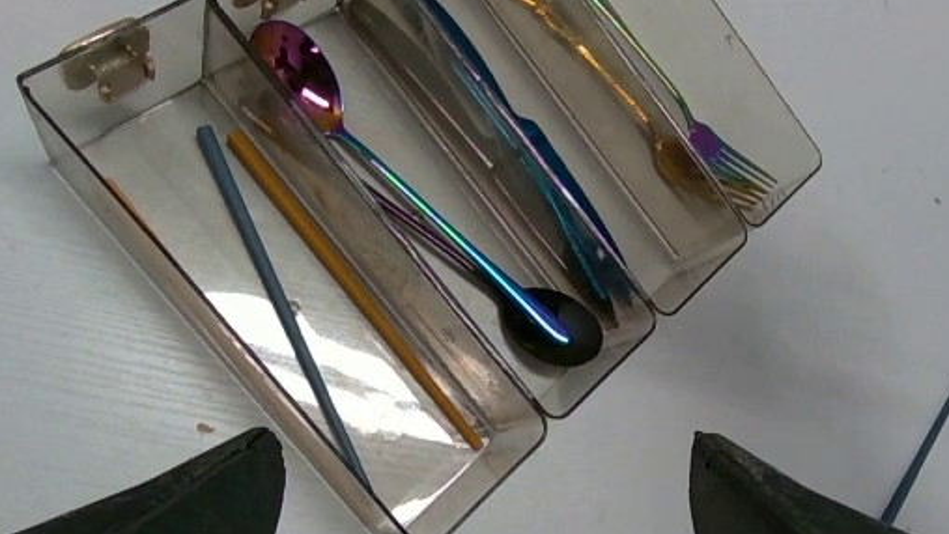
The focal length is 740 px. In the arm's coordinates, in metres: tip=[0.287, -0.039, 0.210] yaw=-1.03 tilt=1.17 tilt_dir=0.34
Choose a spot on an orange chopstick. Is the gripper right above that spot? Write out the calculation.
Orange chopstick: at (312, 236)
Where the gripper would land: (305, 498)
Error right in the picture ~ -0.008 m
Error up in the picture ~ 0.121 m
Picture right, in the arm's axes = (cos(yaw), sin(yaw)) = (cos(-1.03), sin(-1.03)) = (0.515, -0.857)
Picture up, in the arm's axes = (-sin(yaw), cos(yaw)) = (0.857, 0.515)
Move = error right * picture right + error up * picture up = -0.008 * (0.515, -0.857) + 0.121 * (0.857, 0.515) = (0.100, 0.069) m
Goal = tip + move = (0.287, -0.039) + (0.100, 0.069) = (0.387, 0.030) m
Distance to move = sqrt(0.100**2 + 0.069**2) = 0.121 m
Lined up (within 0.02 m)? 0.121 >= 0.02, so no
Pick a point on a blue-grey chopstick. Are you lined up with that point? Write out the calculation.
Blue-grey chopstick: at (213, 154)
Where the gripper would land: (305, 498)
Error right in the picture ~ -0.055 m
Error up in the picture ~ 0.152 m
Picture right, in the arm's axes = (cos(yaw), sin(yaw)) = (cos(-1.03), sin(-1.03)) = (0.515, -0.857)
Picture up, in the arm's axes = (-sin(yaw), cos(yaw)) = (0.857, 0.515)
Move = error right * picture right + error up * picture up = -0.055 * (0.515, -0.857) + 0.152 * (0.857, 0.515) = (0.102, 0.125) m
Goal = tip + move = (0.287, -0.039) + (0.102, 0.125) = (0.389, 0.086) m
Distance to move = sqrt(0.102**2 + 0.125**2) = 0.161 m
Lined up (within 0.02 m)? 0.161 >= 0.02, so no
